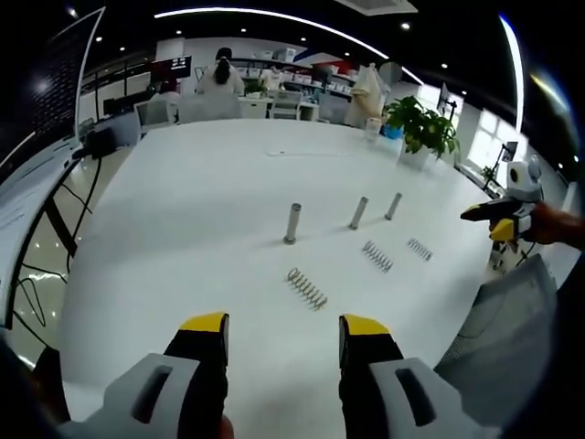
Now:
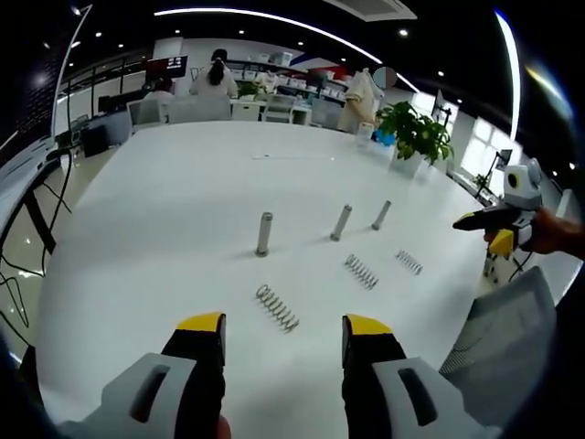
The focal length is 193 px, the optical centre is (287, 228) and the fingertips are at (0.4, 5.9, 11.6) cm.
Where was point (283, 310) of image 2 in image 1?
[313, 289]
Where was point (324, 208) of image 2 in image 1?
[339, 201]
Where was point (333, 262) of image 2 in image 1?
[351, 249]
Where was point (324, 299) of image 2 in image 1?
[346, 280]
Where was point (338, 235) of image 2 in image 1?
[356, 224]
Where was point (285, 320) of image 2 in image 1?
[314, 299]
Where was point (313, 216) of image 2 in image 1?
[332, 207]
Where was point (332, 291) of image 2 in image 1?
[352, 273]
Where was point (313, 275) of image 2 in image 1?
[335, 260]
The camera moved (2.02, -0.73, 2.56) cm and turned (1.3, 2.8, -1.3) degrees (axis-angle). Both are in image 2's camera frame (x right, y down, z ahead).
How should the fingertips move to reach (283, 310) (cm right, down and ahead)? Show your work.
Same point in image 1: (313, 289)
Lens distortion: small
Corrected for the turn = (313, 289) rotated by (-1.3, -2.8, 1.3) degrees = (302, 294)
Parallax in x = 302 - 283 = 19 px
Pixels from centre = 302 - 287 = 15 px
Depth = (focal length × move right - pixels from centre × move ahead) / parallax = (193 × 2.02 - 15 × 2.56) / 19 = (389.86 - 38.4) / 19 = 351.46 / 19 = 18.5 cm
Right of the camera ≈ -0.4 cm
Down from the camera ≈ 8.3 cm
From the fingertips = (right, down, depth) - fingertips = (-0.4, 8.3, 18.5) - (0.4, 5.9, 11.6) = (-0.8, 2.4, 6.9) cm
Would closing now pinch that exact spot? no
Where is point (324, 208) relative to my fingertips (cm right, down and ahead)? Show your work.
Same point in image 1: (339, 201)
Lens distortion: small
Corrected for the turn = (339, 201) rotated by (-1.3, -2.8, 1.3) degrees = (329, 207)
Parallax in x = 329 - 324 = 5 px, too small to triangulate
Depth ≈ 35.2 cm
Right of the camera = (x - centre x) × depth / focal length = (324 - 287) × 35.2 / 193 = 6.7 cm
Down from the camera = (y - centre y) × depth / focal length = (208 - 228) × 35.2 / 193 = -3.6 cm
From the fingertips = (right, down, depth) - fingertips = (6.7, -3.6, 35.2) - (0.4, 5.9, 11.6) = (6.3, -9.5, 23.6) cm
Would closing now pinch that exact spot? no
